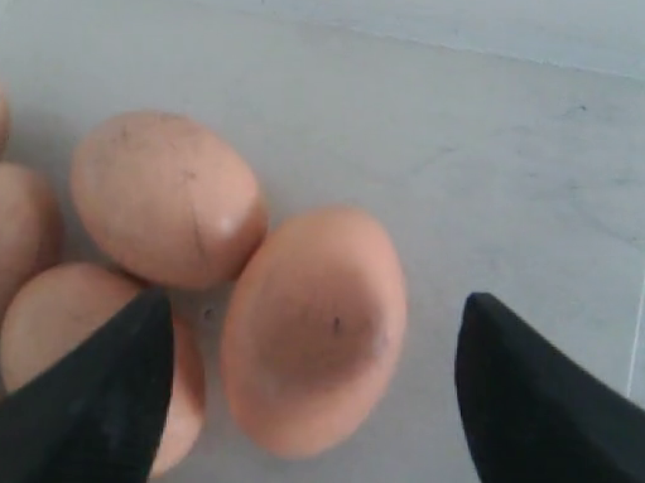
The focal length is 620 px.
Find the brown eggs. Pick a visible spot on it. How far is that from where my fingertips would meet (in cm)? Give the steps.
Where the fingertips would meet: at (319, 334), depth ≈ 12.0 cm
Brown eggs: at (314, 328), depth ≈ 13.2 cm
Forward = object depth − fingertip depth = 13.2 − 12.0 = 1.2 cm
Right of the fingertips ≈ -0.1 cm
Down from the fingertips ≈ 0.2 cm
Straight-line distance = √(forward² + right² + down²) = √(1.2² + (-0.1)² + 0.2²) = 1.2 cm
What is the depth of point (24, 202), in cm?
16.9
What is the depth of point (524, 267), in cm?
17.1
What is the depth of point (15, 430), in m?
0.072
